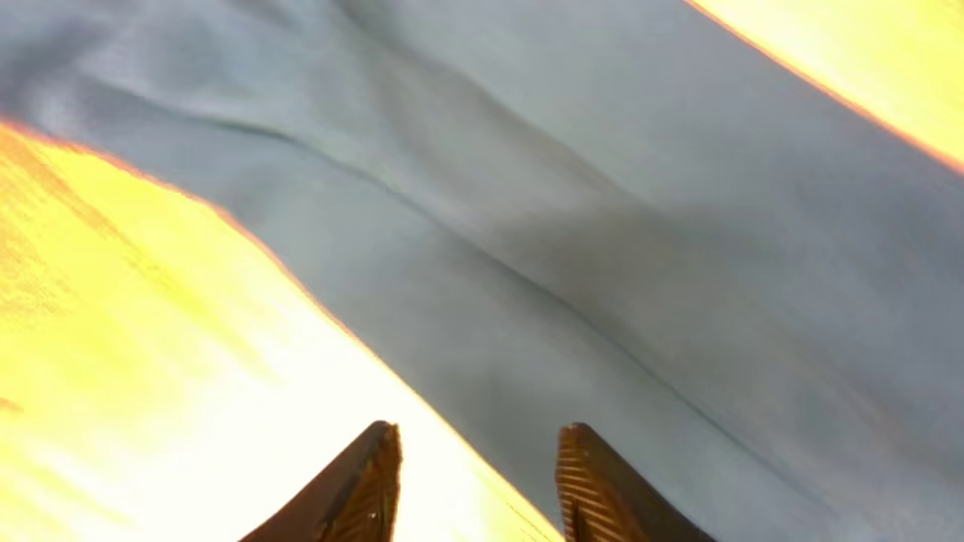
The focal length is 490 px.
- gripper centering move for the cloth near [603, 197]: 4.6cm right; 1.9cm up
